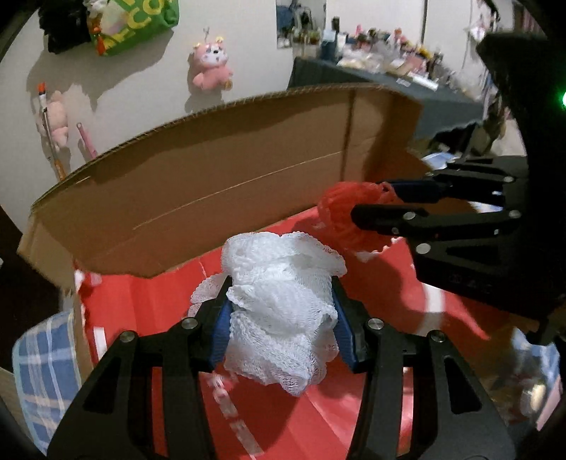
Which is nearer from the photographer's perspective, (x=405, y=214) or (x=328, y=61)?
(x=405, y=214)

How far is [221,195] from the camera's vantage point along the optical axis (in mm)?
172

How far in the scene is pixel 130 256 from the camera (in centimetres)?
16.1

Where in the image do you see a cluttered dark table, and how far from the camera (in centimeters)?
(389,81), 60.3 centimeters

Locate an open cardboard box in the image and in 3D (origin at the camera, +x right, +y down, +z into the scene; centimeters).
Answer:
(219, 184), at (-4.8, -3.2, 16.4)

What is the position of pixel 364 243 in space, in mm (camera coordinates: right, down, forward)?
(63, 13, 157)

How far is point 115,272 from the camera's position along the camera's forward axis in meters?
0.16

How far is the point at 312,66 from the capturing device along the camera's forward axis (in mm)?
795

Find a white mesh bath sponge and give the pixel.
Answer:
(283, 311)

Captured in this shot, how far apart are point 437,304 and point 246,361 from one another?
193 millimetres

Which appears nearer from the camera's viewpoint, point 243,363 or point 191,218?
point 243,363

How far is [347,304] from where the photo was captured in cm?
8.8

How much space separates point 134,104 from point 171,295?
917 mm

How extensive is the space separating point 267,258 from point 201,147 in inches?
3.56

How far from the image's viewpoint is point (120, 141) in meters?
0.74

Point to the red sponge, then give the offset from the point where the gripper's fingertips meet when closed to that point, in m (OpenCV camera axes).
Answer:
(341, 212), offset (0.046, -0.045, 0.031)

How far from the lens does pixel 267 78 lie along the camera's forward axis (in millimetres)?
906

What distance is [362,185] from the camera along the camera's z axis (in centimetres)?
15.6

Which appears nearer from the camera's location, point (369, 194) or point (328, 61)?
point (369, 194)

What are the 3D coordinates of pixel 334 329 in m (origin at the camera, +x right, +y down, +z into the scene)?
(0.025, 0.049, 0.092)

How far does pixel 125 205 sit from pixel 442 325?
29.6 centimetres
